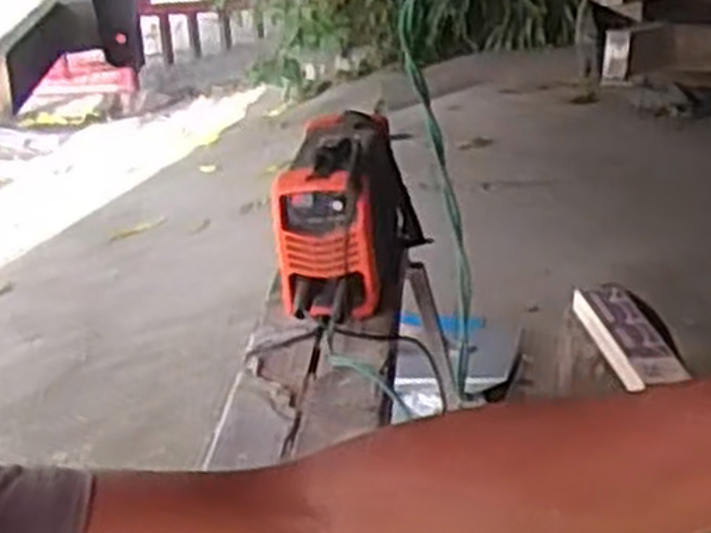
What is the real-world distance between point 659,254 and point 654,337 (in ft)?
3.051

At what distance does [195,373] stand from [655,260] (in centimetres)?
111.9

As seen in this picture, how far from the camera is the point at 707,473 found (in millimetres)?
433

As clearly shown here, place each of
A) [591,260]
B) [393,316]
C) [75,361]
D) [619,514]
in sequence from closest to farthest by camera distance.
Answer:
[619,514], [393,316], [75,361], [591,260]

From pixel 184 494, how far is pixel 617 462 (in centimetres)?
18.4

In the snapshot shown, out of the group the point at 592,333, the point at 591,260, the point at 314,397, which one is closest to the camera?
the point at 314,397

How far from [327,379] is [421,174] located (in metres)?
1.794

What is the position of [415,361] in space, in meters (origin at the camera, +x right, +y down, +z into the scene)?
(0.070, 0.110, 1.278)

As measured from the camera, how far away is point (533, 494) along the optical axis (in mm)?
454

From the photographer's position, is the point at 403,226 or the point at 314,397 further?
the point at 403,226

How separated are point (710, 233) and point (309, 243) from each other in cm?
175.3

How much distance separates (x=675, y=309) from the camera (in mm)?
2152

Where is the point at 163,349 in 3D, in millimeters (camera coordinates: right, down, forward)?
(-379, 165, 2135)

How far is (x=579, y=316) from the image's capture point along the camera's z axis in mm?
1786

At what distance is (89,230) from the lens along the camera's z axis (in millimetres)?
2896

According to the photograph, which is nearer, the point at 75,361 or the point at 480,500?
the point at 480,500

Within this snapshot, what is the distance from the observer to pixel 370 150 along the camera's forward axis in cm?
126.3

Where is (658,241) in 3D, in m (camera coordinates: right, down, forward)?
(0.728, -0.059, 2.680)

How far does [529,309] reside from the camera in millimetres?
2242

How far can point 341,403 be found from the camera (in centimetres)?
107.4

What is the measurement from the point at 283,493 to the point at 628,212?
8.221ft

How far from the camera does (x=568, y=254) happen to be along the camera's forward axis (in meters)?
2.567

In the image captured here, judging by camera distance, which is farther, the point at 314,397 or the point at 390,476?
the point at 314,397
